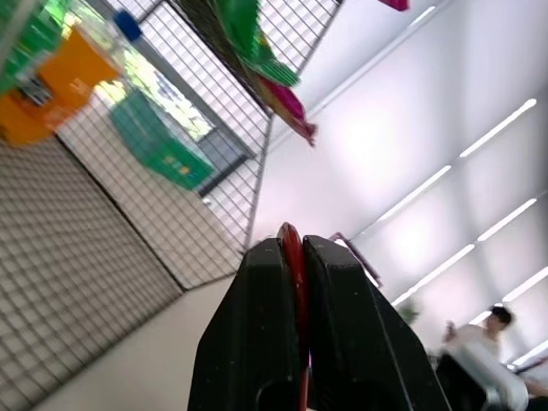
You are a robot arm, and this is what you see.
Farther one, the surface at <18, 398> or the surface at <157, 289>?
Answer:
the surface at <157, 289>
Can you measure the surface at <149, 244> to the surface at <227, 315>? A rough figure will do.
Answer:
about 43 cm
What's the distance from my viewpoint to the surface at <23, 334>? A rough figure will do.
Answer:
about 23 cm
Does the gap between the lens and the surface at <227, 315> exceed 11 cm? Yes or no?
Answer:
no
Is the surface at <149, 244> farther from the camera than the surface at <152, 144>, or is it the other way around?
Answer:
the surface at <152, 144>
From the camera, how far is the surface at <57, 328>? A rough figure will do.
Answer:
about 26 cm
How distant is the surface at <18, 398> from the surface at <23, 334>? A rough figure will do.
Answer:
about 4 cm
